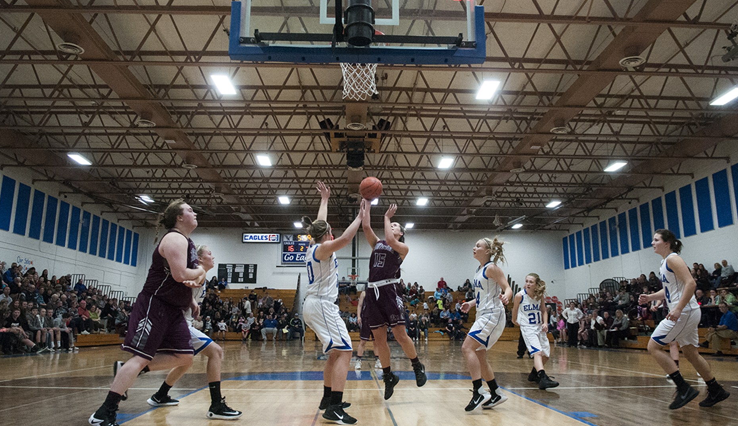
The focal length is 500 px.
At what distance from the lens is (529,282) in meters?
7.74

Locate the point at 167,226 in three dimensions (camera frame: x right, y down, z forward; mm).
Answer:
(-1718, 119, 4309)

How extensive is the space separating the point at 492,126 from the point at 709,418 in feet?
49.4

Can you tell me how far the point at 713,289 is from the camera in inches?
606

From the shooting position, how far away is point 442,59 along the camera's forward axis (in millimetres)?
5411

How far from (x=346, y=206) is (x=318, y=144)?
6.73 metres

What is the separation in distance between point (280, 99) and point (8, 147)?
9486 mm

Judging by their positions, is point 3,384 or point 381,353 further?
point 3,384

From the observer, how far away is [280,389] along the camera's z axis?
6512 mm

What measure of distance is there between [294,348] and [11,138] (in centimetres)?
1214

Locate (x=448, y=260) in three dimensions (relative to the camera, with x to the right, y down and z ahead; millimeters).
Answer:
(5037, 3017, 31387)

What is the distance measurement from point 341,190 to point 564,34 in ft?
49.9

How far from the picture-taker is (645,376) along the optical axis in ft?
26.4

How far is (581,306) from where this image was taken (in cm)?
2416

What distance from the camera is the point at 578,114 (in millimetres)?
16008

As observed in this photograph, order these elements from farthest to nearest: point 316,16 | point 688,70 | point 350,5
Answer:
point 688,70 → point 316,16 → point 350,5

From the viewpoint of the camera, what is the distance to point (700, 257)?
1922cm

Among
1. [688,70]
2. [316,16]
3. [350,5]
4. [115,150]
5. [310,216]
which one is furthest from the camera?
[310,216]

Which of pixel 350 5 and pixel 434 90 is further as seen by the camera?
pixel 434 90

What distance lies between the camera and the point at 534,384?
688cm

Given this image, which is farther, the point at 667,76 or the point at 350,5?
the point at 667,76

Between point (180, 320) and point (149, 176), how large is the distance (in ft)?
71.4

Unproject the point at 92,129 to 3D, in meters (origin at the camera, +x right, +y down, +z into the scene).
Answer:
(-9.88, -3.01, 18.12)
